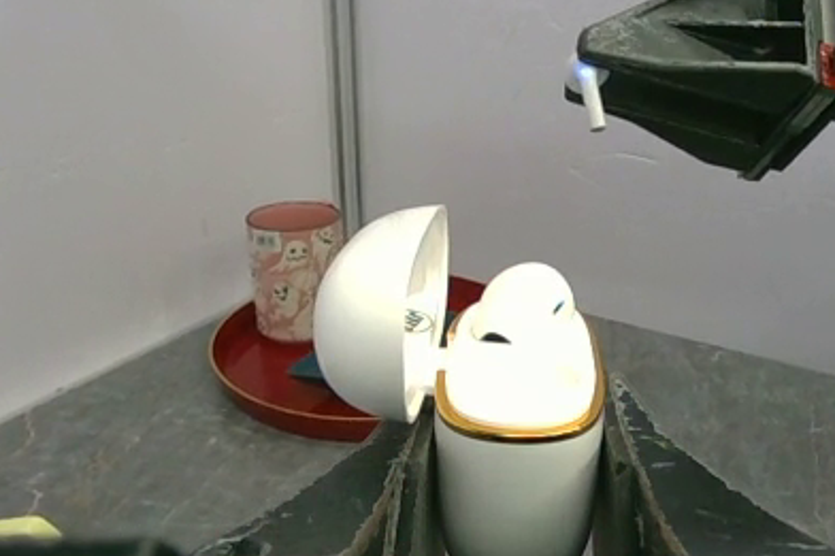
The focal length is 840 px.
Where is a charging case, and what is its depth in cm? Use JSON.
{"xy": [514, 380], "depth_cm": 11.1}
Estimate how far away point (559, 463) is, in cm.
10.5
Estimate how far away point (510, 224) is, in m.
0.953
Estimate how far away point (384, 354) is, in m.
0.117
